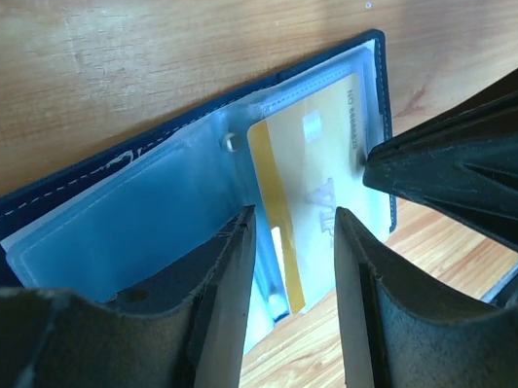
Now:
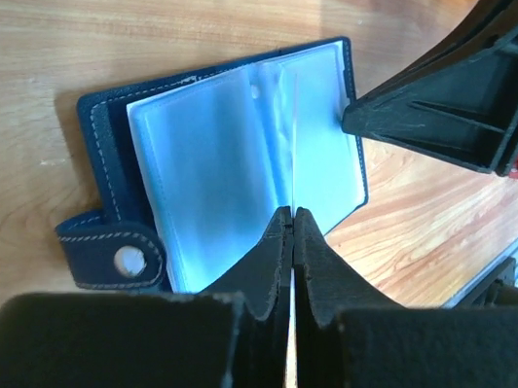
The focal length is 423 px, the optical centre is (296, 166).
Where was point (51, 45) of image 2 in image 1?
out of view
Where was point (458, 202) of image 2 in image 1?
hidden
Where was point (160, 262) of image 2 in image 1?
moved
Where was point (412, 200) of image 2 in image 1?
hidden
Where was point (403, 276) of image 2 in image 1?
hidden
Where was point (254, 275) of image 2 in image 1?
on the gripper
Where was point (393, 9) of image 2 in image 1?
out of view
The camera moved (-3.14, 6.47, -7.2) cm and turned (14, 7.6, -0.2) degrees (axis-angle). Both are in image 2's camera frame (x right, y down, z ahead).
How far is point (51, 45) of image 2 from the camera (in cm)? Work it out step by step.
Same point in image 1: out of view, so can't triangulate
Depth ≈ 13.0 cm
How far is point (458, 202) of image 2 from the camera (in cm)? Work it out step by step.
Same point in image 1: hidden, so can't triangulate
Depth ≈ 41.3 cm
